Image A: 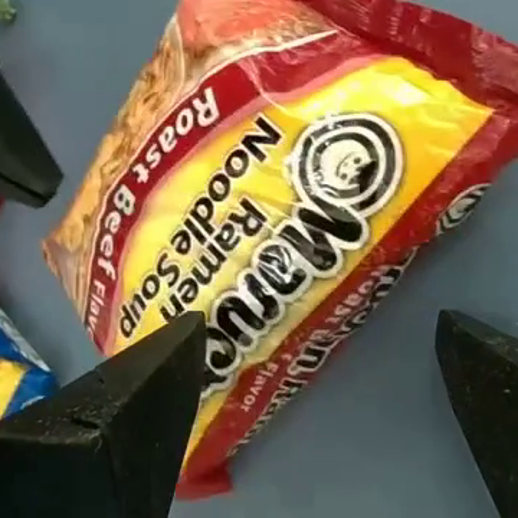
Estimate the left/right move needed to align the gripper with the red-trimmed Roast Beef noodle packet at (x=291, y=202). 10 mm to the left.
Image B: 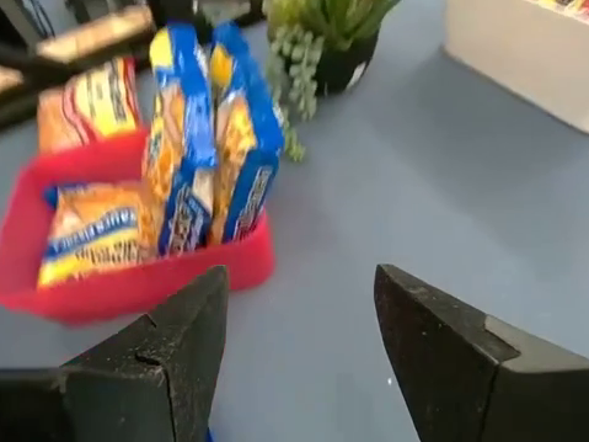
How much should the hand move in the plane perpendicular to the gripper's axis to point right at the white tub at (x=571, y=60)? 194 mm to the right / 60 mm up.
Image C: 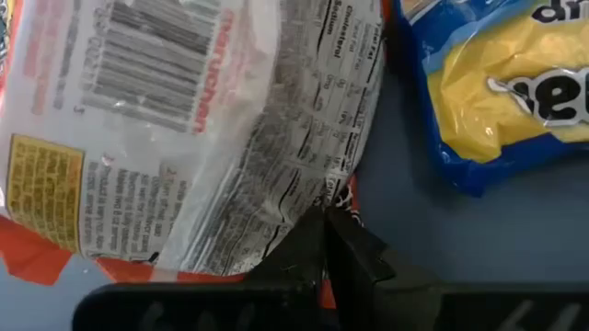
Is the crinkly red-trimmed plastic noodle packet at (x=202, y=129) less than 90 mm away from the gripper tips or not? Yes.
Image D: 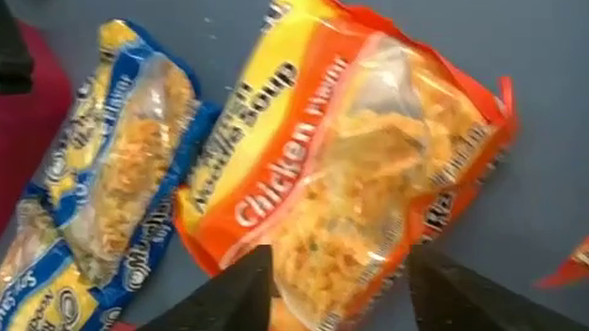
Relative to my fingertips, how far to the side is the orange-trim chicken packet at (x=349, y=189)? 3 mm to the right.
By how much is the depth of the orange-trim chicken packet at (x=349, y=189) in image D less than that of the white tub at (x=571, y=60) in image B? 137 mm.
